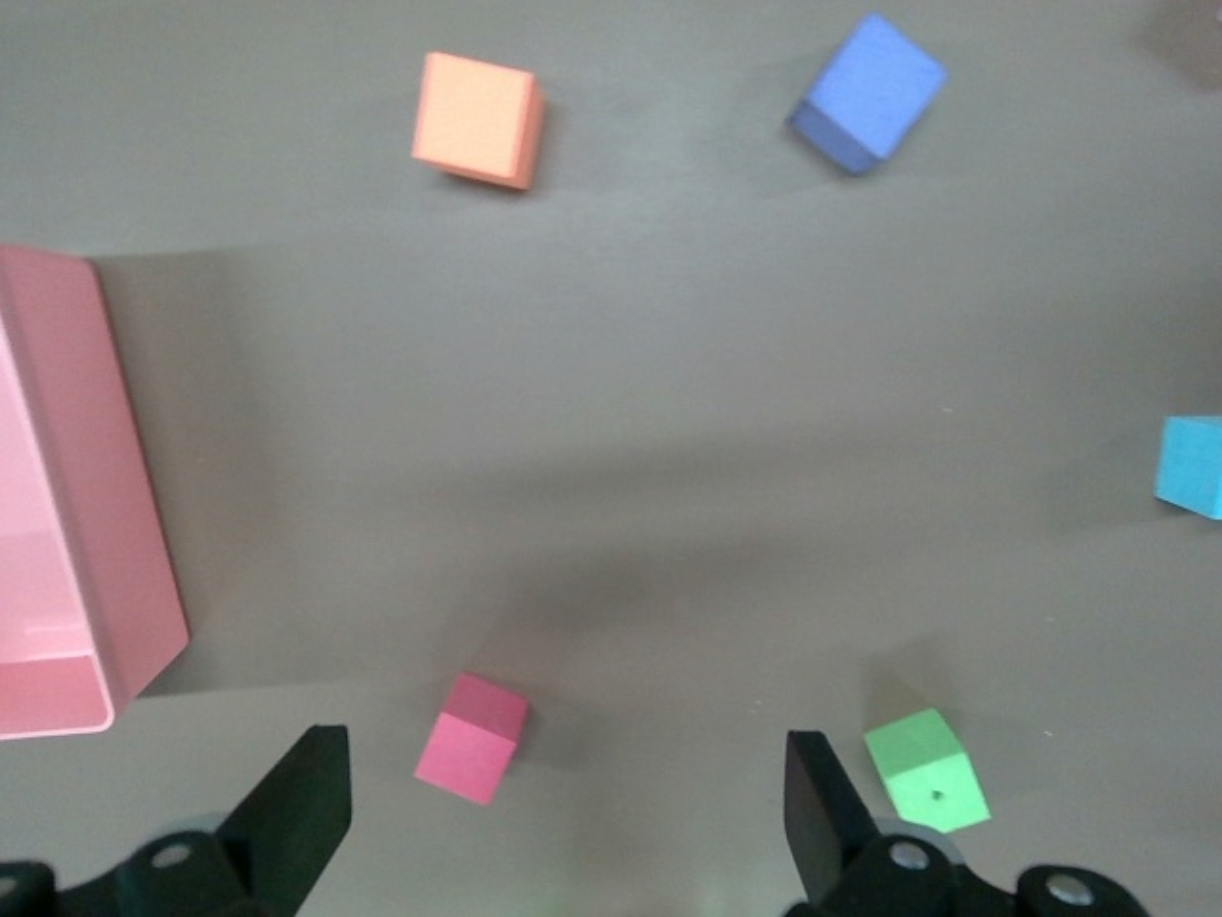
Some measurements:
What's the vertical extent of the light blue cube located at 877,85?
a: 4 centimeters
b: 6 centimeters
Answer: b
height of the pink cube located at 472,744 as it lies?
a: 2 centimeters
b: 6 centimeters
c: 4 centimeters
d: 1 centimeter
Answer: b
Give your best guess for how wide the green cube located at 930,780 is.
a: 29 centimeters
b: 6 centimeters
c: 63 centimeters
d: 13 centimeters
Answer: b
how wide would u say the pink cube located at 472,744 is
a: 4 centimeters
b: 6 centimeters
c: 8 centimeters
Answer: b
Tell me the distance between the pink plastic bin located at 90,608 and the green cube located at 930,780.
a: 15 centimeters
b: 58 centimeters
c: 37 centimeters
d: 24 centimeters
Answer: b
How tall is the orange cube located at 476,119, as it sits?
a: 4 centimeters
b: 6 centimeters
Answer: b
